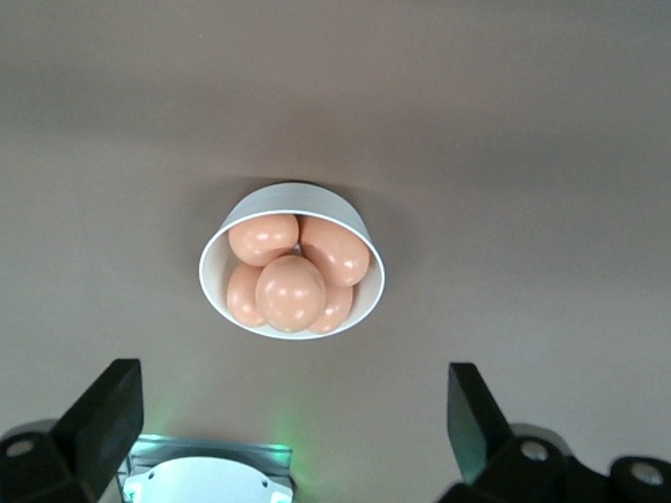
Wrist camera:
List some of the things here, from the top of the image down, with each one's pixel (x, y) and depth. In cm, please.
brown egg: [257, 241], 31.1 cm
brown egg: [340, 256], 31.4 cm
white bowl: [217, 261], 34.2 cm
brown egg: [291, 292], 29.7 cm
brown egg: [241, 292], 33.6 cm
brown egg: [339, 300], 33.6 cm

